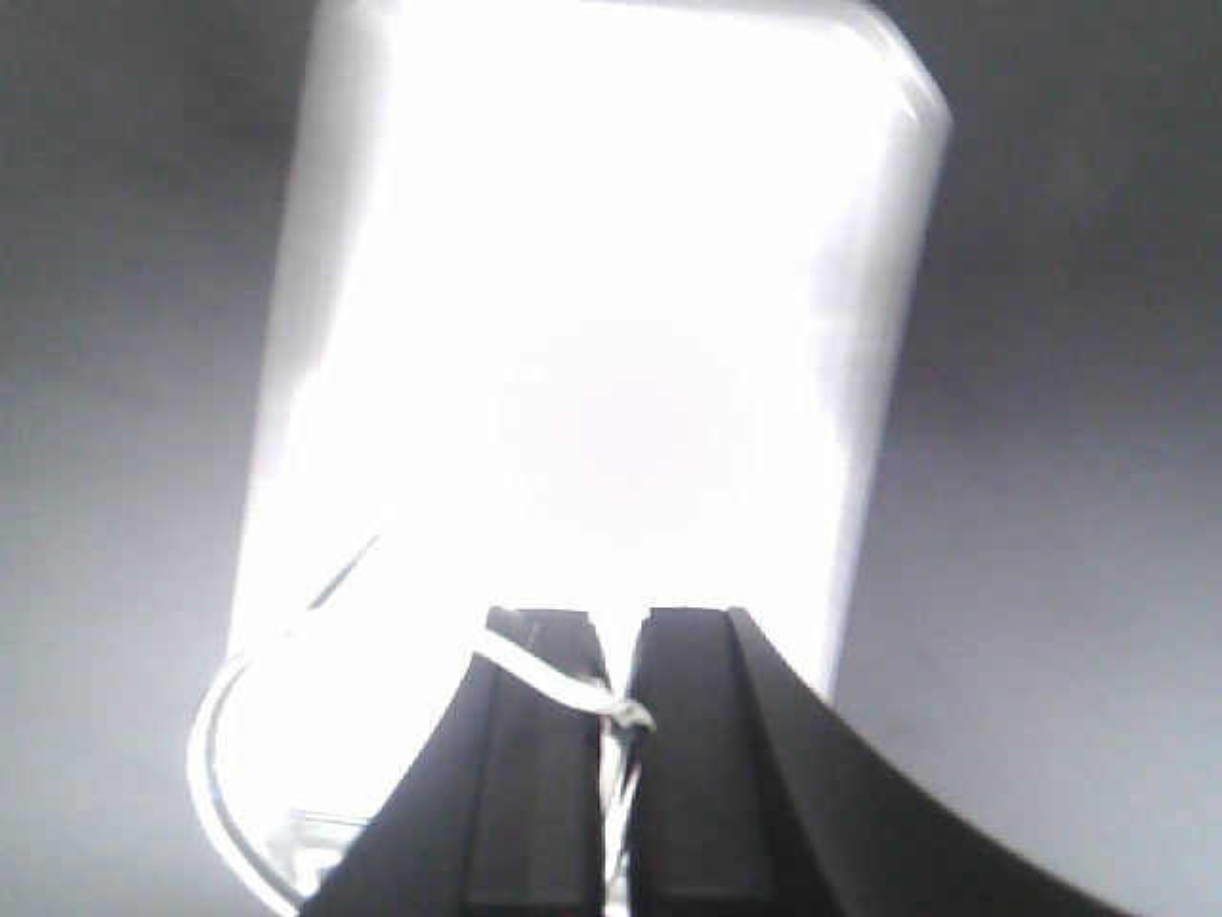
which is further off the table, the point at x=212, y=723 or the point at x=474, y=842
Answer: The point at x=474, y=842 is higher.
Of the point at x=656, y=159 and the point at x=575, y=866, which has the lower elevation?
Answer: The point at x=656, y=159 is lower.
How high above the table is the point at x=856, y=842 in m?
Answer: Its height is 0.183 m.
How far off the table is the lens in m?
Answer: The camera is at 0.254 m.
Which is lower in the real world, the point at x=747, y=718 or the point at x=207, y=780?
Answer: It's the point at x=207, y=780.
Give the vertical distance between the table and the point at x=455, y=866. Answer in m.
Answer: Its height is 0.184 m.
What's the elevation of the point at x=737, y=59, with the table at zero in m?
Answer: Its height is 0.000 m.
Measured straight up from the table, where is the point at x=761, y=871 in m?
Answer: It's 0.177 m up.
